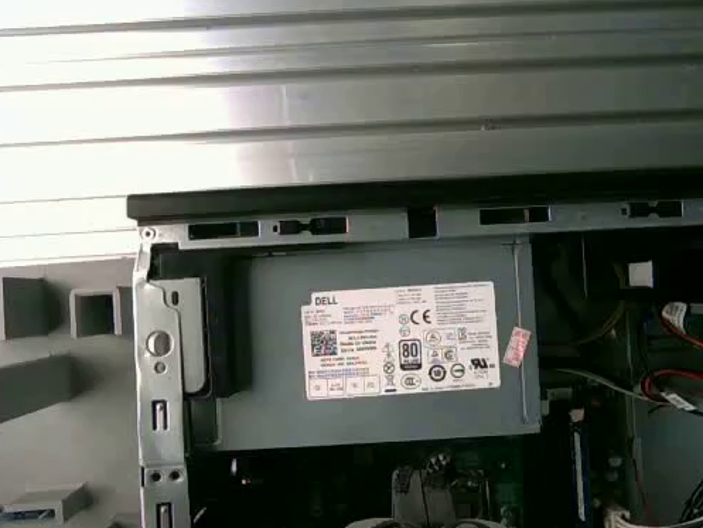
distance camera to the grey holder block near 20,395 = 0.329 m.
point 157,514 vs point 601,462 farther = Point 601,462.
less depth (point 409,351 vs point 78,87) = Point 409,351.
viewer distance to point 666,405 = 0.362 m.
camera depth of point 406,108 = 0.385 m.
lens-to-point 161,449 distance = 0.211 m.
